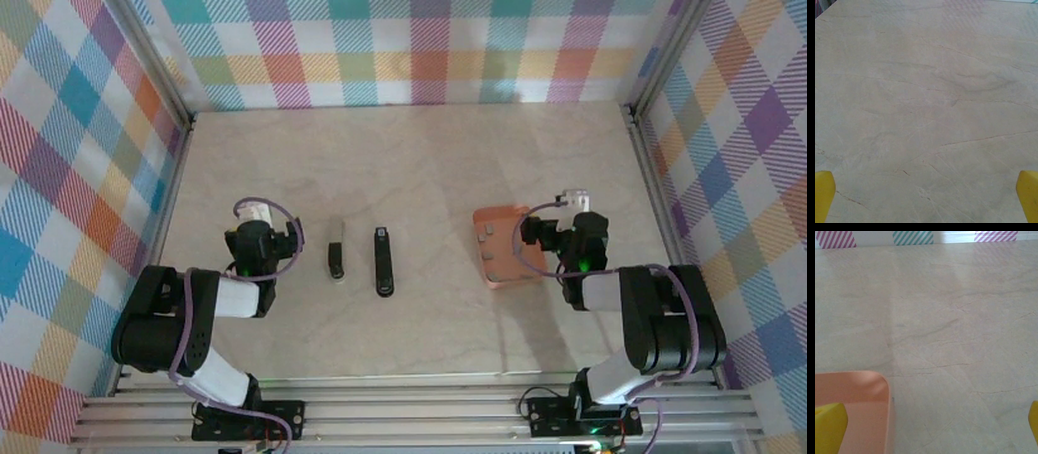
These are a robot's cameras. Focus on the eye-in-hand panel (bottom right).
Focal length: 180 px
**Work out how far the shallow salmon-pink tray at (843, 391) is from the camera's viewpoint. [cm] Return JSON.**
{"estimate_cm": 16.0}

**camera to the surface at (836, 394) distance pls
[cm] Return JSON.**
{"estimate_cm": 16.3}

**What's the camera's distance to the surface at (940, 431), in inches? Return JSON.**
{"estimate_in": 5.9}

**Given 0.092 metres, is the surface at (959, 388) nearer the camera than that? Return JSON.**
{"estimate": false}

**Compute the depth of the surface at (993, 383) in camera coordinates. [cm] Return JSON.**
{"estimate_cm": 17.5}

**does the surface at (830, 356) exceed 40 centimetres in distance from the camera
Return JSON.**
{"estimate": false}

